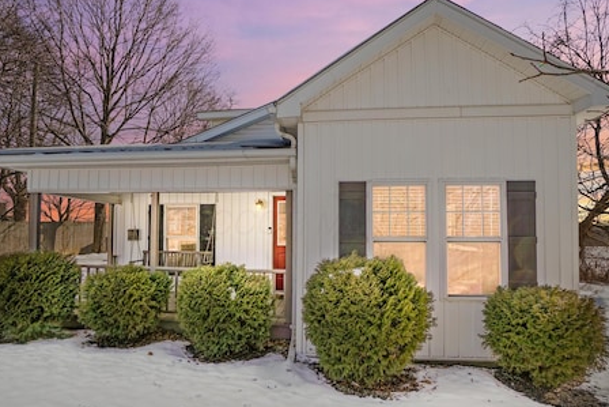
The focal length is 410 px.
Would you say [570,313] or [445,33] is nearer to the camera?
[570,313]

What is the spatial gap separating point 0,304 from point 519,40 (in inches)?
326

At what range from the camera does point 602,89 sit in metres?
5.09

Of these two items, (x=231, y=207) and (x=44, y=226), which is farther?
(x=44, y=226)

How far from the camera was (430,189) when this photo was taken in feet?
18.3

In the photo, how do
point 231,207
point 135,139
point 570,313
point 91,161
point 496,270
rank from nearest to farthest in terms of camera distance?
point 570,313
point 496,270
point 91,161
point 231,207
point 135,139

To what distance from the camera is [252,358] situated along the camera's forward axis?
5.69 meters

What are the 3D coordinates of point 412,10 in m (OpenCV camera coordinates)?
(1.41, -2.52, 5.50)

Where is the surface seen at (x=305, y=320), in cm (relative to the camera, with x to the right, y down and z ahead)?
(1, 144, 493)

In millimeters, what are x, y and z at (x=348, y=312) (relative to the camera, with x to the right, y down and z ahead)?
(499, 1241, 4589)

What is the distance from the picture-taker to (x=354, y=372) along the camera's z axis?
4.58 m

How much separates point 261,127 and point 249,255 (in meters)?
3.04

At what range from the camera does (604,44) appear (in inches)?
520

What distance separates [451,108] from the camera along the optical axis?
5625mm

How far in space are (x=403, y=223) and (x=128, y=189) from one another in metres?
4.65

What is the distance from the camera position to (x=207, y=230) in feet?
32.1

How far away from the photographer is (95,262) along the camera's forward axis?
655 inches

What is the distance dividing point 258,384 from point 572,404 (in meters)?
3.49

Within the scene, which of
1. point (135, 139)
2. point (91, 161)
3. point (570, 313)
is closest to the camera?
point (570, 313)

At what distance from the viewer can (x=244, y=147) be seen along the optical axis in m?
6.43

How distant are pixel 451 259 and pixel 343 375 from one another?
2.16m

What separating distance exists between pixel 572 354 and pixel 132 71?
19.7 m

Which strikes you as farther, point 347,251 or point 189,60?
point 189,60
